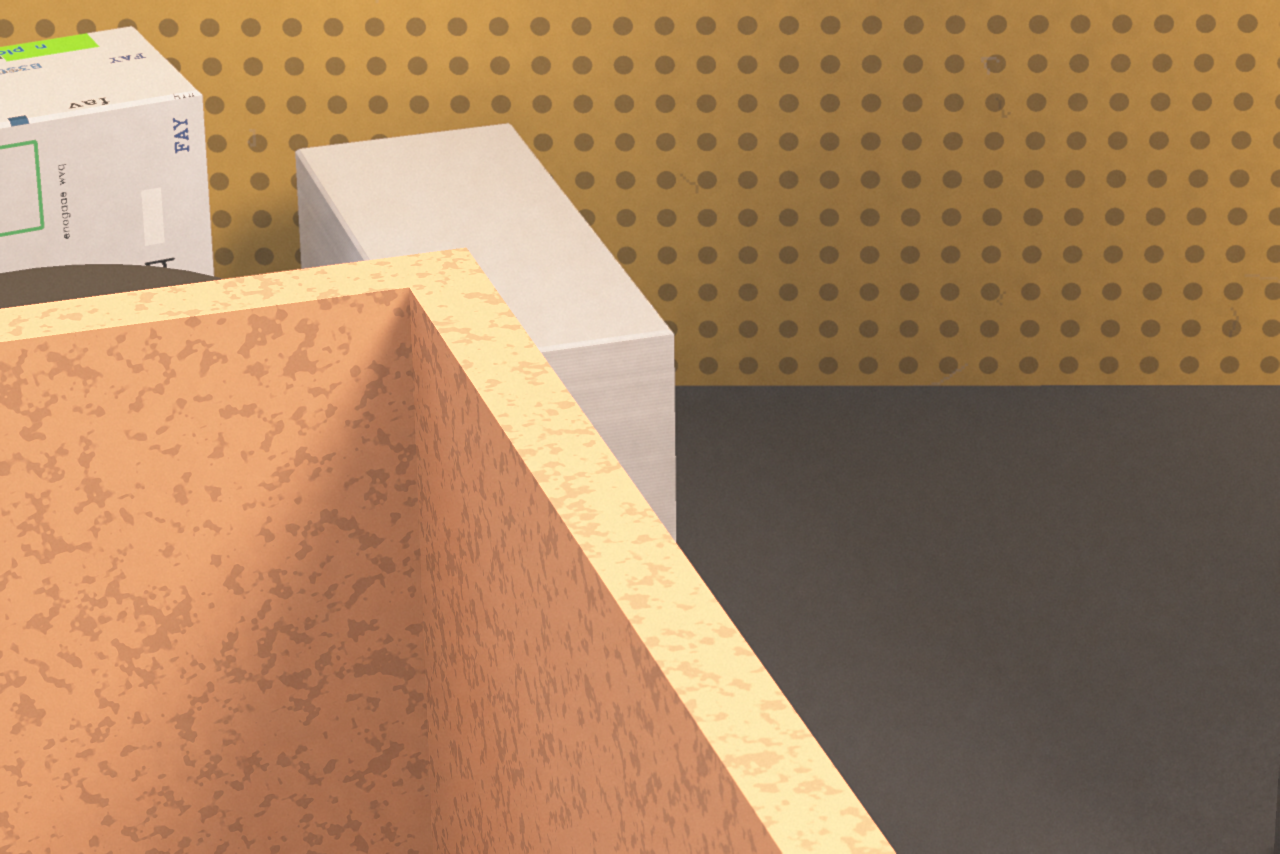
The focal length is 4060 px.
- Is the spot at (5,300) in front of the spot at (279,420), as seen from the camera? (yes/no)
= No
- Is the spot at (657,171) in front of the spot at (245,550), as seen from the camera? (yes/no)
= No
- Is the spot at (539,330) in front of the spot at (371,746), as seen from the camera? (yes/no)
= No
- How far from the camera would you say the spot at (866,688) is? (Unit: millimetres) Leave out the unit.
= 719
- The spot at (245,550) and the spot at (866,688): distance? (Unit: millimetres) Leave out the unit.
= 273
